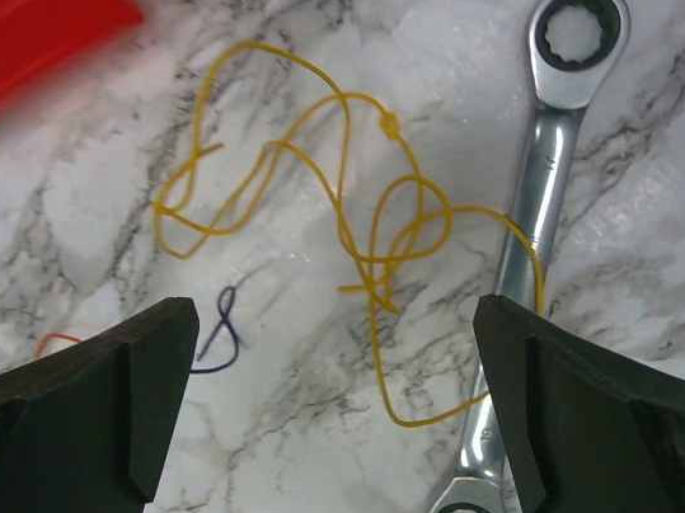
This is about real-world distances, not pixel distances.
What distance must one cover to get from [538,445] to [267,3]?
17.7 centimetres

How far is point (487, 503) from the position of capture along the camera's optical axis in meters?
0.21

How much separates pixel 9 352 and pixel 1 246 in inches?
2.26

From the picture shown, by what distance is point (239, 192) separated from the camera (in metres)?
0.21

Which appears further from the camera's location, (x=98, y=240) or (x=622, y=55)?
(x=98, y=240)

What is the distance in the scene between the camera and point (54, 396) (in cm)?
8.2

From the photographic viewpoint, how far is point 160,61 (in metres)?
0.21

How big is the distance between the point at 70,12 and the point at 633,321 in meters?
0.23

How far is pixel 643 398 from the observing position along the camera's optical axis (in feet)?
0.23

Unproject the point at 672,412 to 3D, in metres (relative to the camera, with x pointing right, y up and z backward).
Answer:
(0.042, -0.020, -0.062)

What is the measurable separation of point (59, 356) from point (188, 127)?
0.13m

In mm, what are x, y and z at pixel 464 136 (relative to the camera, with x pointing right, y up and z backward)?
(46, 45, -185)

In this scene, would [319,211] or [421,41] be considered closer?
[421,41]

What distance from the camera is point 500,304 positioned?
0.439 ft

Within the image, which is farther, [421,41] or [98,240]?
[98,240]

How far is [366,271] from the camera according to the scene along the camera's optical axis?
20.7 centimetres

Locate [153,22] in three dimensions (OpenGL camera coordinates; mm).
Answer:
(-78, 96, -203)

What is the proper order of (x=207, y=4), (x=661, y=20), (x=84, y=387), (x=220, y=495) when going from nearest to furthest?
(x=84, y=387)
(x=661, y=20)
(x=207, y=4)
(x=220, y=495)

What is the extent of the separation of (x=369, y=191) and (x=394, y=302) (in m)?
0.05

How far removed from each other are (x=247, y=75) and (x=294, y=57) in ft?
0.07

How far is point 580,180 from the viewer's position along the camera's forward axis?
0.586 ft

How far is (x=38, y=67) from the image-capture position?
0.19m

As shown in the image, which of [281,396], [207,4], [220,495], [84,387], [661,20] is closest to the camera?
[84,387]
